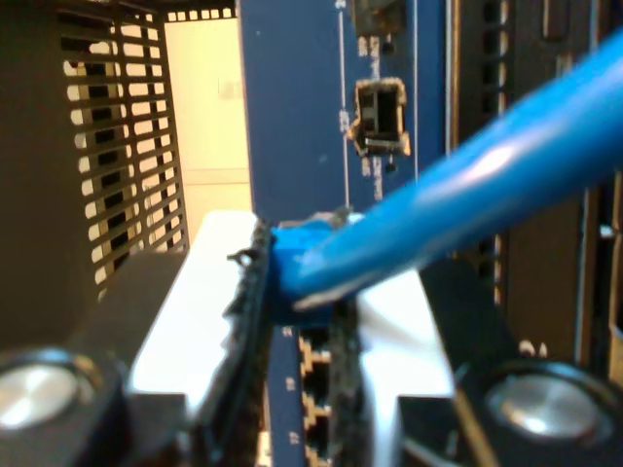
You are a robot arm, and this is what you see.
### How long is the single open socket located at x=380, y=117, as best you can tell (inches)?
0.6 inches

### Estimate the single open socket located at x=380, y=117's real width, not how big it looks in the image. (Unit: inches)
0.4 inches

